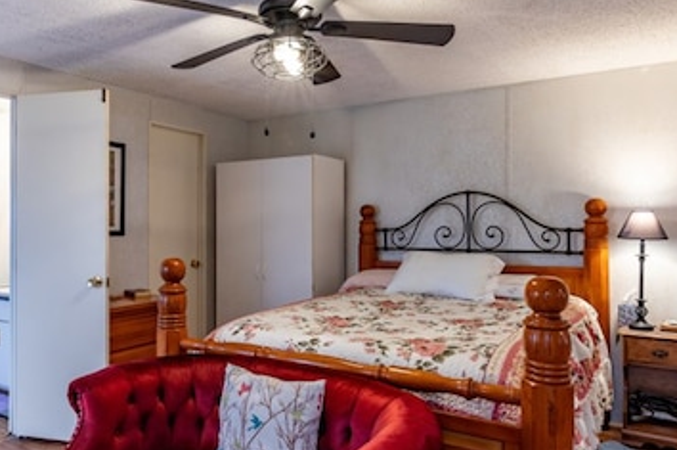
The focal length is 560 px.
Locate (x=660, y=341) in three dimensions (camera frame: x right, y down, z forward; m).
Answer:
(1.84, 0.68, 3.49)

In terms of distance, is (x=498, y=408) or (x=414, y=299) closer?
(x=498, y=408)

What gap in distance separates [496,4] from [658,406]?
2.56 m

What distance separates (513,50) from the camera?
348 cm

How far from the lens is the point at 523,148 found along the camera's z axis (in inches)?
169

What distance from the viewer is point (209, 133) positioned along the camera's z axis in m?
4.99

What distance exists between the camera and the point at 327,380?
1.97 m

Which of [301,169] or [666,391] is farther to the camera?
[301,169]

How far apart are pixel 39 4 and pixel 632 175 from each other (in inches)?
147

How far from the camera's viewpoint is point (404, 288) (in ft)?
12.9

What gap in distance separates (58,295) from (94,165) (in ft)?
2.80

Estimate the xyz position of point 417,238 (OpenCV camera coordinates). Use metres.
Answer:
(0.62, 0.11, 4.64)

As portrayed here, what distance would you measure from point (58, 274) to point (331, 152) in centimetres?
258

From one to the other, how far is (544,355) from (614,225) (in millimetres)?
2553

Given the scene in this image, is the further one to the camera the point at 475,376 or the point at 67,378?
the point at 67,378

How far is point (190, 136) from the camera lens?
489 cm

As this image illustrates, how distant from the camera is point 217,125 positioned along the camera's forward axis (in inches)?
200

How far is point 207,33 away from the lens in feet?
9.80

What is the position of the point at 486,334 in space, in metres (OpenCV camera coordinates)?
(0.66, 0.50, 2.66)

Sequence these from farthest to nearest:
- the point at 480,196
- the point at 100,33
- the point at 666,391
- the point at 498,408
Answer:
the point at 480,196 > the point at 666,391 > the point at 100,33 > the point at 498,408

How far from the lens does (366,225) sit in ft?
15.6

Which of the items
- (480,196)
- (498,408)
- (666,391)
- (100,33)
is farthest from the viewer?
(480,196)

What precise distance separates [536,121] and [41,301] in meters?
3.63
